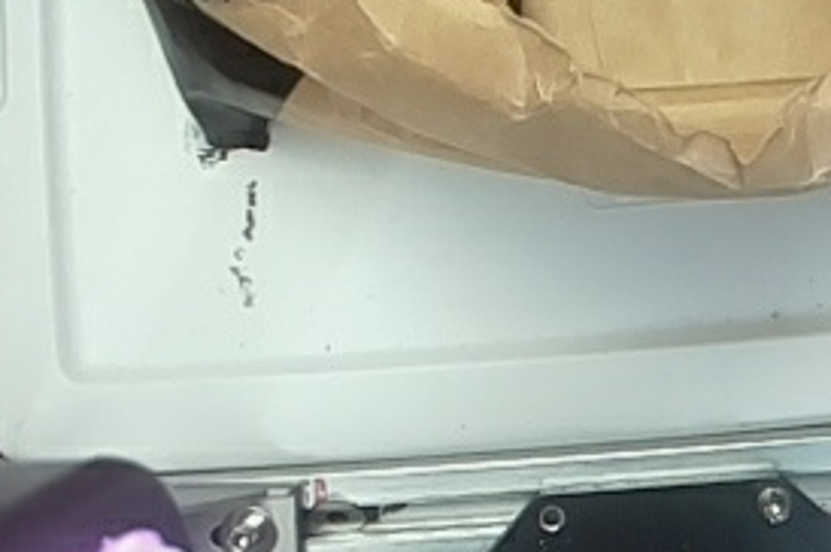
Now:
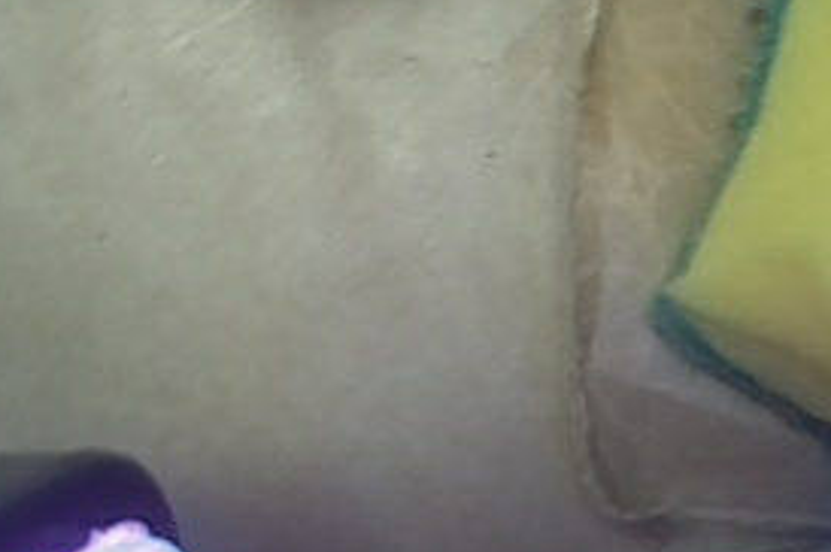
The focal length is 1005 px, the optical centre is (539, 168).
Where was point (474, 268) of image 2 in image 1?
out of view
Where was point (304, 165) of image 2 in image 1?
out of view
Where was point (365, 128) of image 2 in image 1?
out of view
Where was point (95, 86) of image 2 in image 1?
out of view
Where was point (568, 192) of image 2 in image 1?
out of view
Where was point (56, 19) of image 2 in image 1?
out of view
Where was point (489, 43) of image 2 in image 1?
out of view
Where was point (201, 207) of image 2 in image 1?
out of view
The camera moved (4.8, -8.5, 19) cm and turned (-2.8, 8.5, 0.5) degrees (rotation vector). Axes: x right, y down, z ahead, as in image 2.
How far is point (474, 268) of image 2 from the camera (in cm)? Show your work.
Same point in image 1: out of view, so can't triangulate
Depth by eye ≈ 10.3 cm
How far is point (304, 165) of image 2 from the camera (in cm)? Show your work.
Same point in image 1: out of view, so can't triangulate
Depth by eye ≈ 10.1 cm
